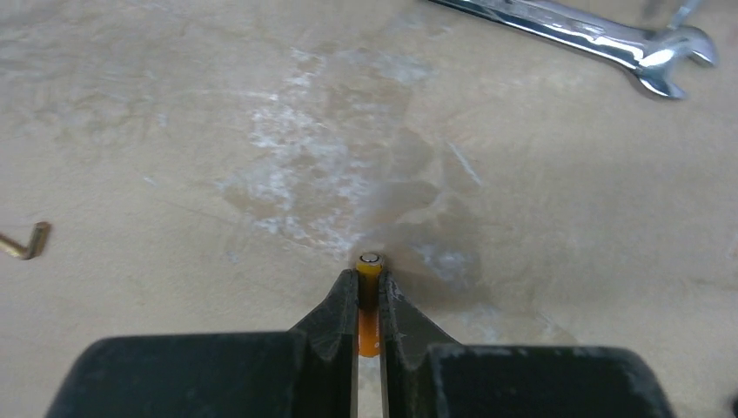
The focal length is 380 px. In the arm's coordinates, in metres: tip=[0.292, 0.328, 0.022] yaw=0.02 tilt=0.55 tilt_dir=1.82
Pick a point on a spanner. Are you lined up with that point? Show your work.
Spanner: at (647, 51)
Where the gripper would land: (372, 275)
Gap right in the picture ≈ 0.086 m
Gap up in the picture ≈ 0.082 m
Picture right, in the arm's axes = (cos(yaw), sin(yaw)) = (cos(0.02), sin(0.02)) = (1.000, 0.020)
Picture up, in the arm's axes = (-sin(yaw), cos(yaw)) = (-0.020, 1.000)
Move = gap right × picture right + gap up × picture up = 0.086 × (1.000, 0.020) + 0.082 × (-0.020, 1.000) = (0.084, 0.084) m
Goal = tip + move = (0.292, 0.328) + (0.084, 0.084) = (0.376, 0.412) m
Length of the move = √(0.084² + 0.084²) = 0.119 m
Lined up (within 0.02 m)? 0.119 ≥ 0.02, so no
